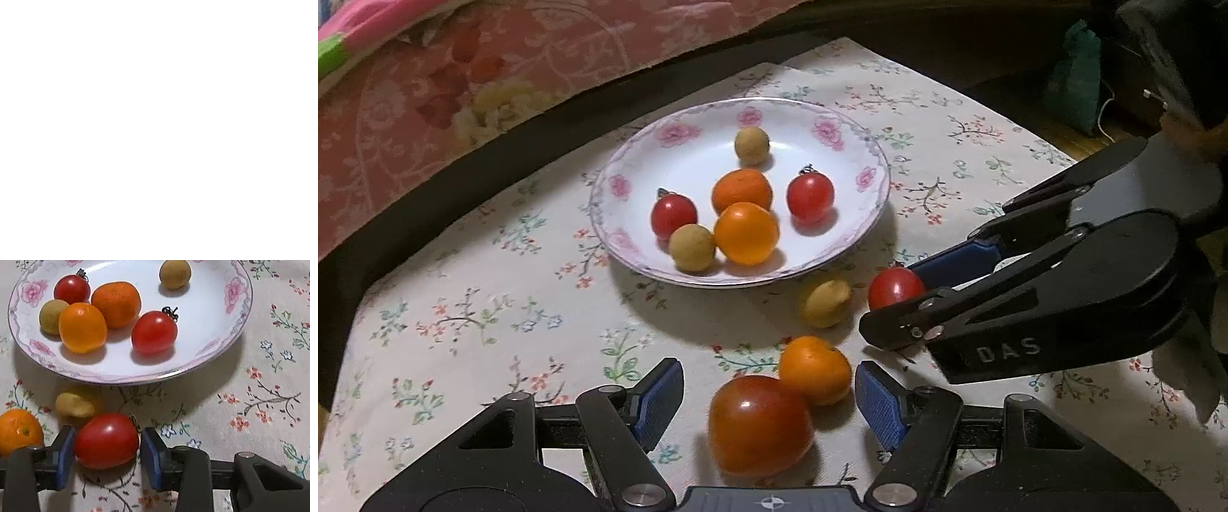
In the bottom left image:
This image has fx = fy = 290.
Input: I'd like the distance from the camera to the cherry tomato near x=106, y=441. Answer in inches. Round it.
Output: 5 inches
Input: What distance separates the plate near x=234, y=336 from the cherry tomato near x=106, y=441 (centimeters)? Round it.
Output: 9 centimeters
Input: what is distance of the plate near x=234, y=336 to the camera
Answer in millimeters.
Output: 166 millimeters
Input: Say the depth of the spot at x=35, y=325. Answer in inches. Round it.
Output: 8 inches
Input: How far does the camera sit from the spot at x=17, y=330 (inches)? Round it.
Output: 7 inches
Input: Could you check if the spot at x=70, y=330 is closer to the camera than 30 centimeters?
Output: yes
